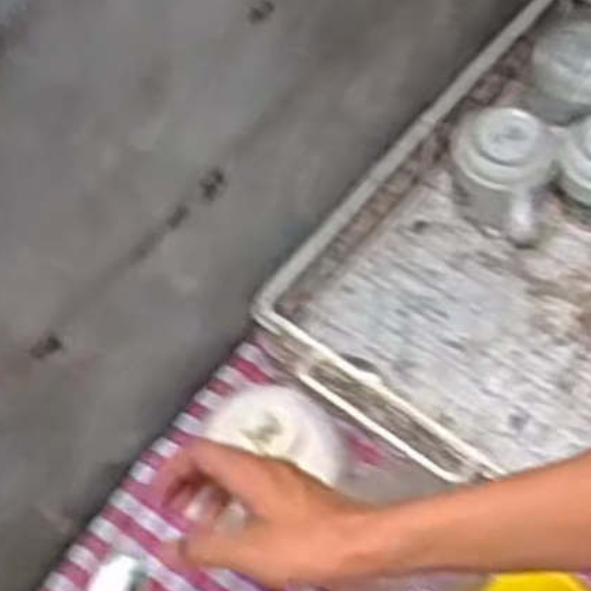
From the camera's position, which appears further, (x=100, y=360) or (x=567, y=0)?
(x=567, y=0)

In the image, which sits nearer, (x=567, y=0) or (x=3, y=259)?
(x=3, y=259)

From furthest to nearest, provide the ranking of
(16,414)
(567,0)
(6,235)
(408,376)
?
(567,0) > (408,376) > (16,414) > (6,235)

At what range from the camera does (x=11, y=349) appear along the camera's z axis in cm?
61.4

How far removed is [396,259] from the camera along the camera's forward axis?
34.39 inches

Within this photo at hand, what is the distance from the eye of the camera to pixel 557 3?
928 millimetres

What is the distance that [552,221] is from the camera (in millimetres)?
874

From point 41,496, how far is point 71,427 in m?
0.05

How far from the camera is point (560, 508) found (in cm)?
52.7

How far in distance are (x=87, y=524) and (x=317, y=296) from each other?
0.24 meters

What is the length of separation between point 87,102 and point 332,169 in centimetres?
29.9

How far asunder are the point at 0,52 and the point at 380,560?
30.3cm

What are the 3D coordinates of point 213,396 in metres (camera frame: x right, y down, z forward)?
(-0.060, 0.074, 0.815)

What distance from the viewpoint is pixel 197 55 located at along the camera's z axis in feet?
1.99

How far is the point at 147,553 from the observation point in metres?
0.78

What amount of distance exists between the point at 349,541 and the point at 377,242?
0.36 metres

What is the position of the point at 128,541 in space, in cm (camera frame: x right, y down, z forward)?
(-11.8, 17.4, 77.9)

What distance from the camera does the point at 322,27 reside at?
0.70m

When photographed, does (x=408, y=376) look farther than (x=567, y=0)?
No

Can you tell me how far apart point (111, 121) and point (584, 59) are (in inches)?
18.01

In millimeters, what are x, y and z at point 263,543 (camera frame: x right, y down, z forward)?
(-16, 128, 567)

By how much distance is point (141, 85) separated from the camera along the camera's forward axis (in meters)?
0.58

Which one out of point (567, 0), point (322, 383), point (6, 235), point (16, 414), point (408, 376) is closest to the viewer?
point (6, 235)
